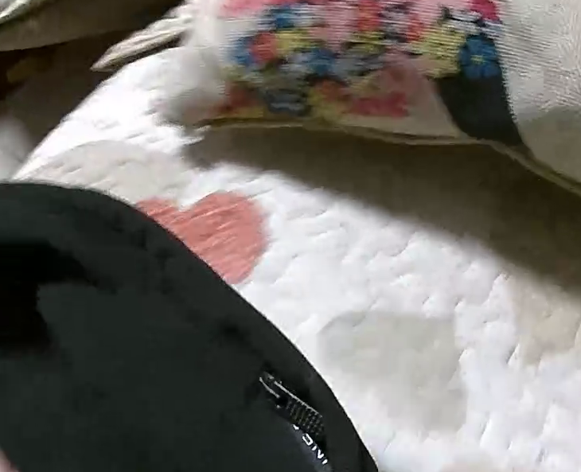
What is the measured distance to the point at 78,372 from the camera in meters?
0.188

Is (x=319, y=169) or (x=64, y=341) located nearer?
(x=64, y=341)

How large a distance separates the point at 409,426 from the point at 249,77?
182 mm

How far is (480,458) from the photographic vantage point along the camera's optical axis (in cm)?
15.8

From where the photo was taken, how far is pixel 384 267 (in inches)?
9.30

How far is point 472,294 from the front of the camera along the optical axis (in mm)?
221

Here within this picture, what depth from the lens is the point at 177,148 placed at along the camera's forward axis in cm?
30.4

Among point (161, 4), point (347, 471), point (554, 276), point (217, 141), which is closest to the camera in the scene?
point (347, 471)

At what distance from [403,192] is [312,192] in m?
0.049

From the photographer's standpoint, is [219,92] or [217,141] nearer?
[219,92]

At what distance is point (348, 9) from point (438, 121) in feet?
0.211

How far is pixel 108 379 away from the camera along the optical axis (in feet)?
0.591

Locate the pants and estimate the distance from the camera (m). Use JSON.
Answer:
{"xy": [98, 387], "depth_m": 0.182}

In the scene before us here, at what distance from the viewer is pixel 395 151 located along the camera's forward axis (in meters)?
0.272

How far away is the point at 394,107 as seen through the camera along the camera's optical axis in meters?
0.209

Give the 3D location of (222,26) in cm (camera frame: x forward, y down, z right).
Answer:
(24.2, -11.3, -3.7)

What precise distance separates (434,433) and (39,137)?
1.023m

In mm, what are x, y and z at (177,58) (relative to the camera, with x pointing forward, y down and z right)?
(274, -108, -67)
